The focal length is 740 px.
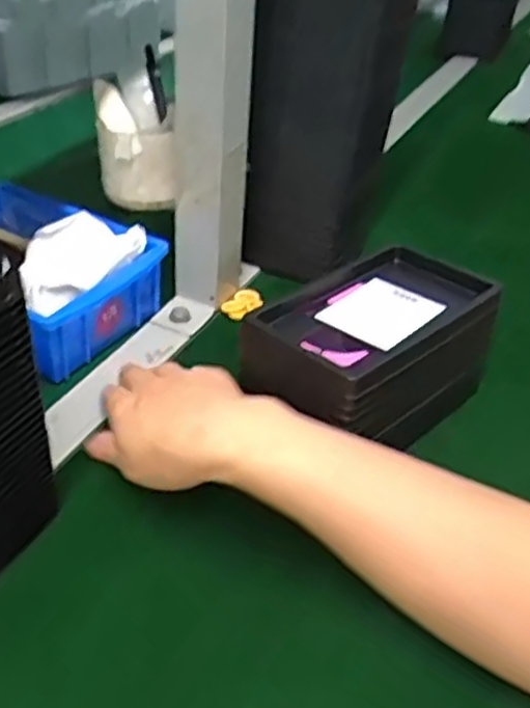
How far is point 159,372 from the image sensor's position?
0.49 m

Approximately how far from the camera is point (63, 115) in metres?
0.98

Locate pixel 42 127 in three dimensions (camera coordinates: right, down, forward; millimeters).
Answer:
(-297, -302, 964)

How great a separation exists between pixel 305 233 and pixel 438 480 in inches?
12.20

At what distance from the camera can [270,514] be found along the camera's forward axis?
404mm

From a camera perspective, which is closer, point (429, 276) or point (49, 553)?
point (49, 553)

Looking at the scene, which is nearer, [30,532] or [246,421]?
[246,421]

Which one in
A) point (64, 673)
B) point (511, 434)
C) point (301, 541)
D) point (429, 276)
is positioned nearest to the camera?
point (64, 673)

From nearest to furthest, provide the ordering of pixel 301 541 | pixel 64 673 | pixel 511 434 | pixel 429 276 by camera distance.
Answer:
pixel 64 673 < pixel 301 541 < pixel 429 276 < pixel 511 434

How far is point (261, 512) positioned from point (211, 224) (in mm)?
258

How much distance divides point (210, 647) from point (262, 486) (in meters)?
0.08

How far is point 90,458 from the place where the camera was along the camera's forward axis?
0.47m

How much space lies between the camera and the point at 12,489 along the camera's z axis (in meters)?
0.41

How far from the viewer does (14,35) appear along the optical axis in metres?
1.02

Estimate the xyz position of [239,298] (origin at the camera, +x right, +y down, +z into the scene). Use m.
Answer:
(-0.022, -0.048, 0.639)

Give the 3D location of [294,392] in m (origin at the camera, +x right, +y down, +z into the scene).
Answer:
(0.017, 0.023, 0.450)

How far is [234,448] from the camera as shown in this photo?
0.38 m

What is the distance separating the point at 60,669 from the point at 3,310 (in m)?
0.18

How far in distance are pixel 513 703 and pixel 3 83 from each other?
1038 millimetres

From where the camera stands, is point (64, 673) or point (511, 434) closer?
point (64, 673)

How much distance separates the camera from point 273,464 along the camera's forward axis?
380 mm

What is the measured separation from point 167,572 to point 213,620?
3.5cm

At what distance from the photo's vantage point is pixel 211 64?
513mm
